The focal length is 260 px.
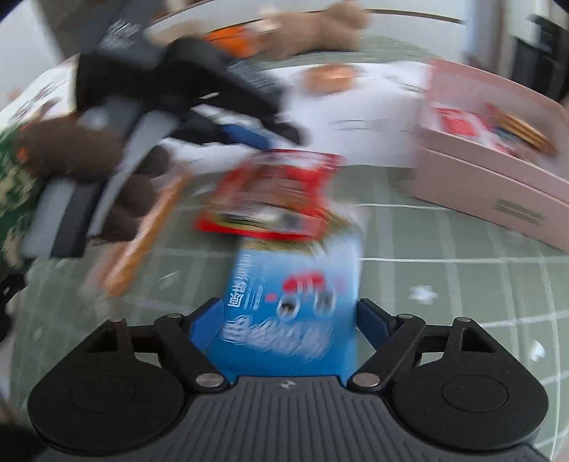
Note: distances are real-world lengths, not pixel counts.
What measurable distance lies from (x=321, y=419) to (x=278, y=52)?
0.570m

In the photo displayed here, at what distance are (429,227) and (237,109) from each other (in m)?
0.167

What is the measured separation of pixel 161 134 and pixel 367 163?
183 millimetres

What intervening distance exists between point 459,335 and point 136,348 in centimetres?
11.0

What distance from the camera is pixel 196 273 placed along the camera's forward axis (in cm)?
20.7

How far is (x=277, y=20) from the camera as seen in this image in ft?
1.313

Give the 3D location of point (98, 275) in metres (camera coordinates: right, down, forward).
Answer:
(-0.194, 0.038, 0.221)

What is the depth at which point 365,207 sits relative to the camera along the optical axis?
0.695ft

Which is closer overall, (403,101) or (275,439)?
(275,439)

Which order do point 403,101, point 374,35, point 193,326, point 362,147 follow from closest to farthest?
point 193,326
point 362,147
point 403,101
point 374,35

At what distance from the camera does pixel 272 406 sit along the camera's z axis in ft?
0.151

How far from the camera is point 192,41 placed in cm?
10.8

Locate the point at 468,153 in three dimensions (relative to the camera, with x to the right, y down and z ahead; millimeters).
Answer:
(124, -58, 144)

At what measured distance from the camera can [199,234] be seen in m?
0.230

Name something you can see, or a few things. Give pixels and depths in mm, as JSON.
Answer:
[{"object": "blue snack box", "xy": [294, 313], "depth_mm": 126}]

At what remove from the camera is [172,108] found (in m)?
0.135

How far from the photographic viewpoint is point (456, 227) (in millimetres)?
183

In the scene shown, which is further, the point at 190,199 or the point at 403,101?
the point at 403,101
